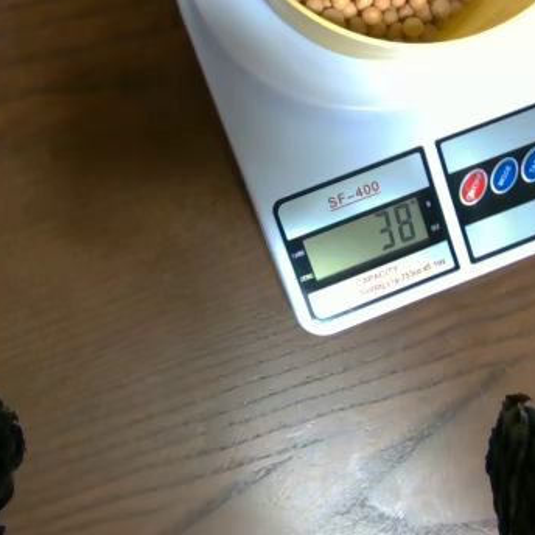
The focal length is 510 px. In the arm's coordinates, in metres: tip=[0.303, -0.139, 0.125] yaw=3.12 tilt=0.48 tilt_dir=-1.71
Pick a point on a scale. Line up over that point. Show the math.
Scale: at (243, 101)
Going straight down, the gripper lands at: (240, 336)
Gap right in the image: about 0.000 m
Gap up in the image: about 0.098 m
Image right, in the arm's axes = (cos(yaw), sin(yaw)) = (cos(3.12), sin(3.12)) = (-1.000, 0.022)
Image up, in the arm's axes = (-sin(yaw), cos(yaw)) = (-0.022, -1.000)
Move = gap right * image right + gap up * image up = 0.000 * (-1.000, 0.022) + 0.098 * (-0.022, -1.000) = (-0.002, -0.098) m
Target = tip + move = (0.303, -0.139) + (-0.002, -0.098) = (0.301, -0.237) m
Length of the move = sqrt((-0.002)^2 + (-0.098)^2) = 0.098 m
Lined up already (within 0.02 m)? 0.098 >= 0.02, so no
